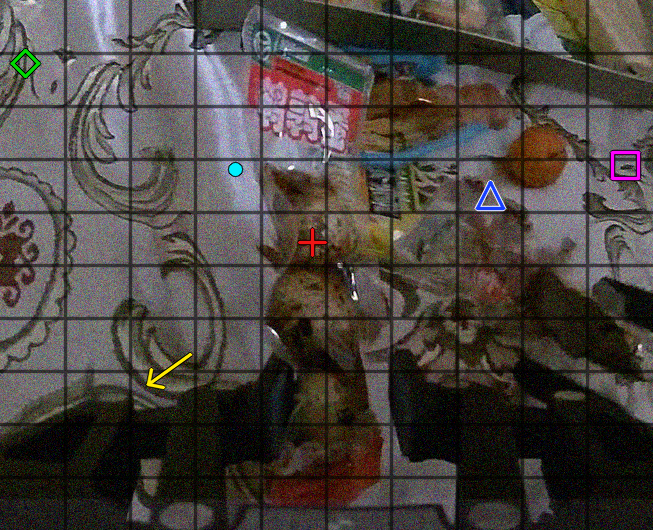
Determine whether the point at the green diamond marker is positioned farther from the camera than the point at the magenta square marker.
No
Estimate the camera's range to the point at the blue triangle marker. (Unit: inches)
Around 11.1 inches
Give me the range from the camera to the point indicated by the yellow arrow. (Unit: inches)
Around 6.5 inches
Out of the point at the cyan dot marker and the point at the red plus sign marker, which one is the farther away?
The point at the cyan dot marker
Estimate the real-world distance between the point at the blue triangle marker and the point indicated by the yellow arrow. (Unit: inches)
Around 8.2 inches
